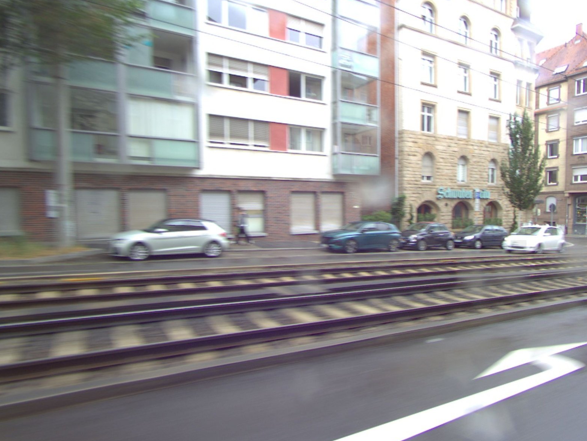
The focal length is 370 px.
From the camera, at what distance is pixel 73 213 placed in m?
15.8

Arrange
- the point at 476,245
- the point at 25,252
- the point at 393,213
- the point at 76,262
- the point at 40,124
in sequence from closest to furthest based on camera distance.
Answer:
the point at 25,252 < the point at 76,262 < the point at 40,124 < the point at 476,245 < the point at 393,213

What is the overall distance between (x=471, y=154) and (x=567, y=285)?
806 inches

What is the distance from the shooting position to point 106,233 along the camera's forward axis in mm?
16325

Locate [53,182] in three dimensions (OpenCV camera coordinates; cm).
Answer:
(-968, -148, 1529)

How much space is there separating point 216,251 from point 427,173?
18.2 meters

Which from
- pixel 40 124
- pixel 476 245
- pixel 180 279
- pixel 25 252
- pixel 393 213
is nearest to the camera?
pixel 180 279

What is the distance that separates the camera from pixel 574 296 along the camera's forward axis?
8151 mm

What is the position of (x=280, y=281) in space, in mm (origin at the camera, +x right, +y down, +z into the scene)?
(-314, 1508, 9514)

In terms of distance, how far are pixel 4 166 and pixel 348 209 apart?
1659 cm

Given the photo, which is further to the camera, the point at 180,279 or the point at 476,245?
the point at 476,245

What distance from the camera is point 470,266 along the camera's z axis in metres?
13.2

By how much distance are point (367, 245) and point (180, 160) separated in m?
9.47

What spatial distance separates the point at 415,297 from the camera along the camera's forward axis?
25.7 ft

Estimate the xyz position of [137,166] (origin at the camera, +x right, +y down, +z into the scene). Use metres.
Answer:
(-6.96, -2.33, 16.74)

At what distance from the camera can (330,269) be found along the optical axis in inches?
425

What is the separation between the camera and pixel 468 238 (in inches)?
854

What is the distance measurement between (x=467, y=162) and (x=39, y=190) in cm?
2713

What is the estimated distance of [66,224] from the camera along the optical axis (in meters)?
13.0

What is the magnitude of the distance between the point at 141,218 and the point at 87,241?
233 centimetres

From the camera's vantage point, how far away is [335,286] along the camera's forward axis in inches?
312

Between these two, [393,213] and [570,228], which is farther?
[570,228]

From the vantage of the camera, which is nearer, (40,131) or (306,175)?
(40,131)
